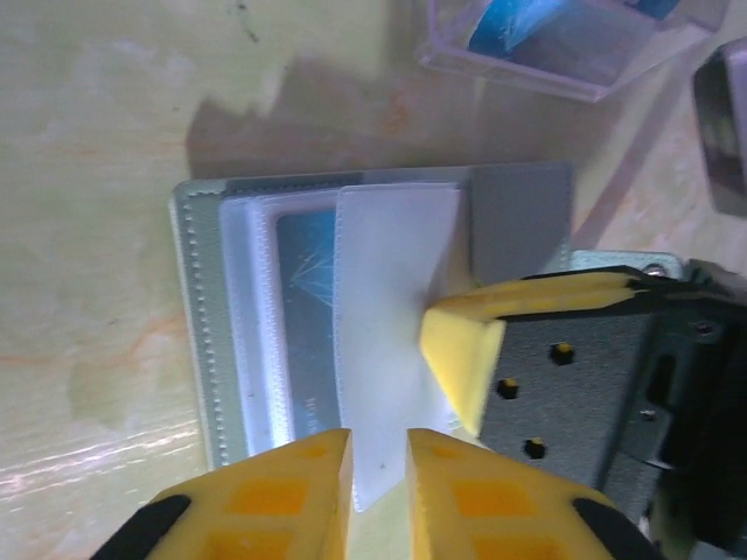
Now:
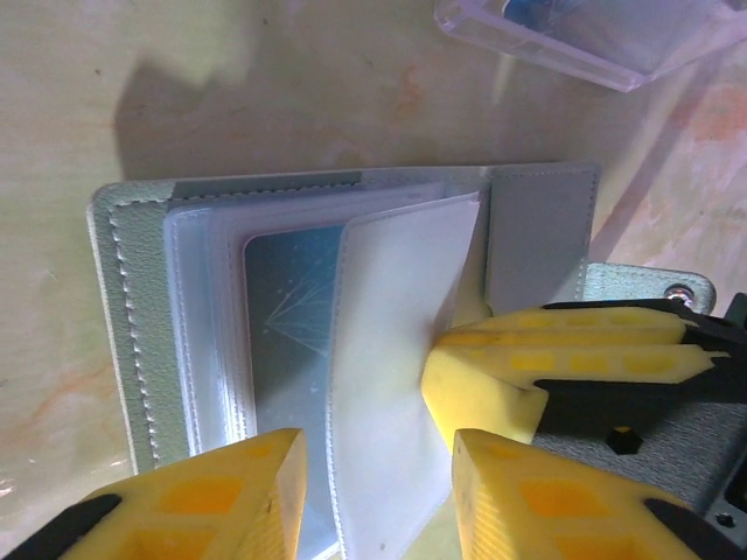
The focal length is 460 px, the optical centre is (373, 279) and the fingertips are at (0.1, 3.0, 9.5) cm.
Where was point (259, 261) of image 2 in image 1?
[285, 234]
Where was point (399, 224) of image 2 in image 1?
[385, 198]
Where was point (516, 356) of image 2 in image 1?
[490, 306]
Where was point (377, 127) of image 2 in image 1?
[373, 139]
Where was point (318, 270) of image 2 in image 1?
[329, 242]
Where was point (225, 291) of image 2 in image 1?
[262, 256]
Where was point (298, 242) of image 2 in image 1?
[313, 220]
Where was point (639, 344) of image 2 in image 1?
[587, 291]
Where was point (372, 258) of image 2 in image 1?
[365, 225]
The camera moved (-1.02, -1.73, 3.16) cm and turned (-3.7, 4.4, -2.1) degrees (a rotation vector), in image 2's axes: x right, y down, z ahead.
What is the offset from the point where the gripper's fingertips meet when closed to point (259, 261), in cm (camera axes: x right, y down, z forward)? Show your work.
In image 1: (285, 234)
Lens distortion: small
Corrected for the turn = (285, 234) rotated by (3.7, -4.4, 2.1) degrees = (249, 199)
Disparity in y = 199 − 261 = -62 px
Pixels from centre = 199 − 279 = -80 px
Depth = (focal length × move down − pixels from centre × move ahead) / disparity = (460 × (-1.73) − (-80) × 3.16) / (-62) = (-795.8 − (-252.8)) / (-62) = -543 / (-62) = 8.8 cm
Right of the camera = (x − centre x) × depth / focal length = (259 − 373) × 8.8 / 460 = -2.2 cm
Down from the camera = (y − centre y) × depth / focal length = (261 − 279) × 8.8 / 460 = -0.3 cm
Offset = (right, down, depth) − fingertips = (-2.2, -0.3, 8.8) − (0.1, 3.0, 9.5) = (-2.3, -3.3, -0.7) cm
Is that point where the fingertips would close? no
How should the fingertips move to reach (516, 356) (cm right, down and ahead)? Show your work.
In image 1: (490, 306)
Lens distortion: small
Corrected for the turn = (490, 306) rotated by (3.7, -4.4, 2.1) degrees = (452, 280)
Disparity in y = 280 − 356 = -76 px
Pixels from centre = 280 − 279 = 1 px
Depth = (focal length × move down − pixels from centre × move ahead) / disparity = (460 × (-1.73) − 1 × 3.16) / (-76) = (-795.8 − 3.16) / (-76) = -798.96 / (-76) = 10.5 cm
Right of the camera = (x − centre x) × depth / focal length = (516 − 373) × 10.5 / 460 = 3.3 cm
Down from the camera = (y − centre y) × depth / focal length = (356 − 279) × 10.5 / 460 = 1.8 cm
Offset = (right, down, depth) − fingertips = (3.3, 1.8, 10.5) − (0.1, 3.0, 9.5) = (3.2, -1.2, 1.0) cm
Is that point where the fingertips would close? no
